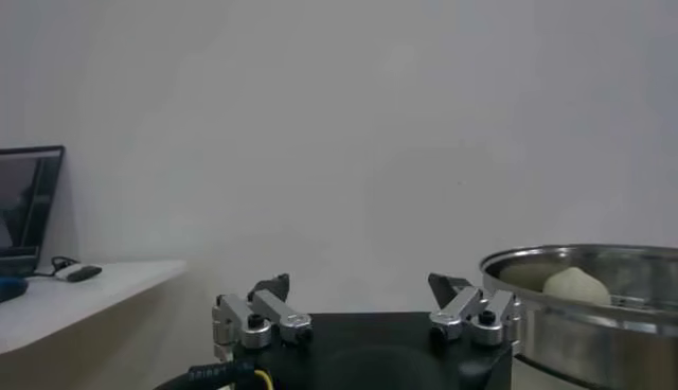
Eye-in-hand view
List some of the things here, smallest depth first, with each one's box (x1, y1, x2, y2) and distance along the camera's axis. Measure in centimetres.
- silver metal steamer pot: [480, 245, 678, 390]; 26.5 cm
- blue computer mouse: [0, 277, 29, 302]; 43.7 cm
- white steamed bun: [542, 267, 611, 305]; 45.1 cm
- small black device: [32, 255, 102, 283]; 54.6 cm
- black laptop: [0, 146, 65, 277]; 64.3 cm

